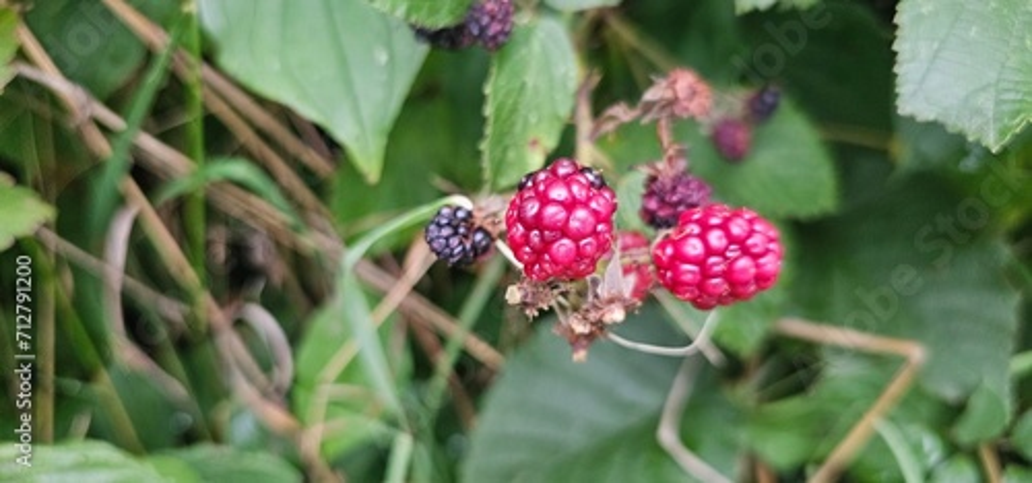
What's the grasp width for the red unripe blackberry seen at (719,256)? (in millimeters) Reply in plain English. Maybe 16 mm.
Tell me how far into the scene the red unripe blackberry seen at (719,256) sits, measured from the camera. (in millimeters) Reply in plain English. Close to 287 mm.
